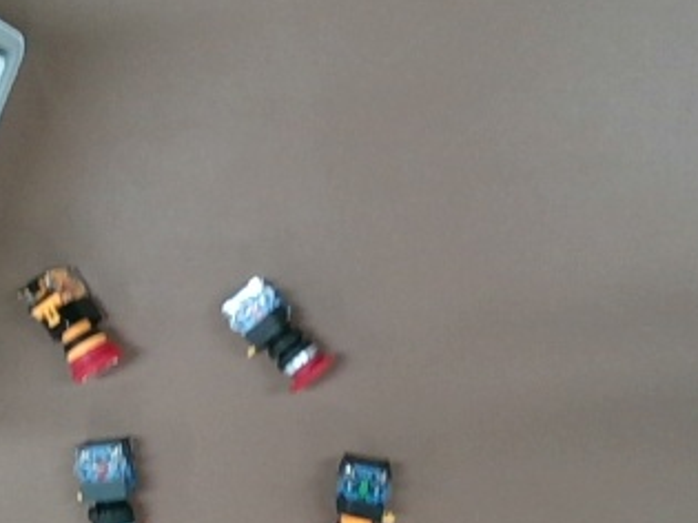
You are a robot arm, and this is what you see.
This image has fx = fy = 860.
Question: I want to know how far the point at (637, 209) is from the camera. (Unit: centimeters) Reply in plain English.
Answer: It's 60.0 centimetres away.

Question: What is the distance between the point at (637, 209) and the point at (185, 118), measured point to point? (Unit: centimeters) Reply in plain English.
Answer: approx 31.7 centimetres

Question: Checking: how far is the point at (185, 118) from my camera right now? (Unit: centimeters) Reply in plain English.
Answer: 59.9 centimetres from the camera.

Question: I want to know how far the point at (65, 52) is from the camera. (Unit: centimeters) Reply in plain English.
Answer: Around 59.8 centimetres.

Question: Where along the depth axis is the point at (424, 249), counting from the camera? (Unit: centimeters) Reply in plain English.
Answer: About 60.2 centimetres from the camera.

Question: does the camera sit more than 80 centimetres from the point at (382, 229)
(Y/N)
Answer: N

Question: What distance separates the point at (546, 486) from the camera? (Unit: centimeters) Reply in plain English.
Answer: 60.7 centimetres or so.

